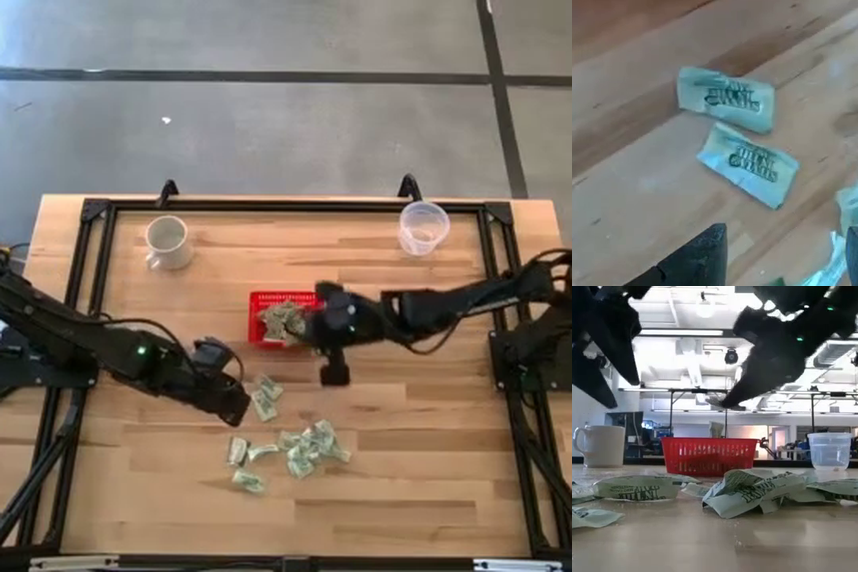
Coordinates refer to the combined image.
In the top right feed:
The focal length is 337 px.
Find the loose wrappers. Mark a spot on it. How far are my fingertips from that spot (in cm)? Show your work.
Where the fingertips would meet: pixel (792, 244), depth: about 11.0 cm
Loose wrappers: pixel (747, 162), depth: about 19.8 cm
Ahead = object depth - fingertip depth = 19.8 - 11.0 = 8.8 cm
Right of the fingertips: about -1.8 cm
Down from the fingertips: about -3.3 cm
Distance = sqrt(ahead^2 + right^2 + down^2) = sqrt(8.8^2 + (-1.8)^2 + (-3.3)^2) = 9.6 cm
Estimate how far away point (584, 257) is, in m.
0.164
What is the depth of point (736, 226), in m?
0.201
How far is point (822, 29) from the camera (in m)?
0.229
